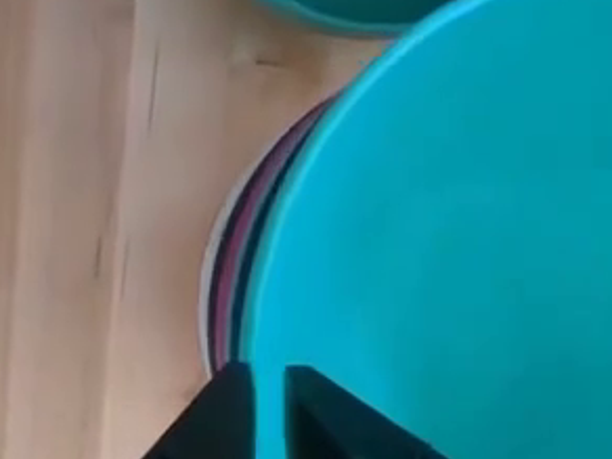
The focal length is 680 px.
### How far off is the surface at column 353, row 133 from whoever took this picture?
From where the picture was taken, the surface at column 353, row 133 is about 0.130 m away.

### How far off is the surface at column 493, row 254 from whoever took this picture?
From where the picture was taken, the surface at column 493, row 254 is about 0.180 m away.

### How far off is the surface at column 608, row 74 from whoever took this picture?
From where the picture was taken, the surface at column 608, row 74 is about 0.155 m away.

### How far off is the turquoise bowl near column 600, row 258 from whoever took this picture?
From where the picture was taken, the turquoise bowl near column 600, row 258 is about 0.182 m away.

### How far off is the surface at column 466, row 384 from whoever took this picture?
From where the picture was taken, the surface at column 466, row 384 is about 0.182 m away.

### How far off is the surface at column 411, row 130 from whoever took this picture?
From where the picture was taken, the surface at column 411, row 130 is about 0.150 m away.

